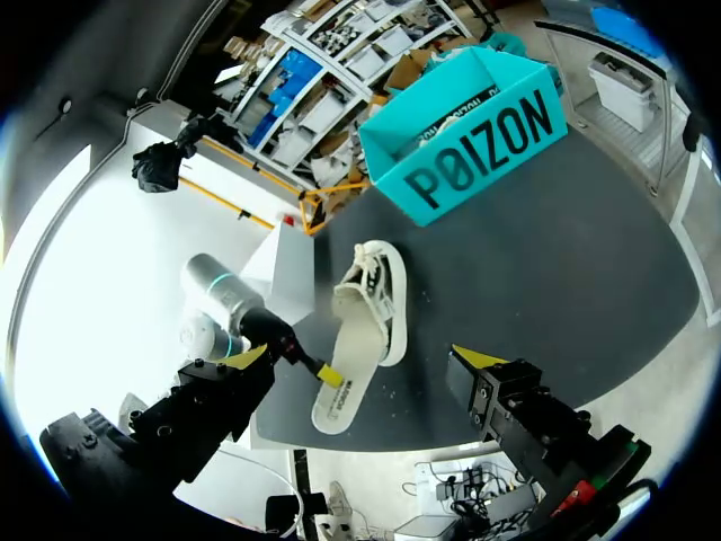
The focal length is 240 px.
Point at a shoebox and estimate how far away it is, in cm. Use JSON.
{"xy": [484, 147], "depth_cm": 32.5}
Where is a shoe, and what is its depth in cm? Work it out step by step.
Location: (381, 287)
Opposite edges: (337, 334), (406, 346)
Size in the image = sqrt((406 - 337)^2 + (346 - 334)^2) = 70 px
True size: about 12.2 cm
Depth = focal length * true size / size in the image = 240 * 12.2 / 70 = 41.8 cm
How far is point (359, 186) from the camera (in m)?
2.25
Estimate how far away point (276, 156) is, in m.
2.19
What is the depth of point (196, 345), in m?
0.36
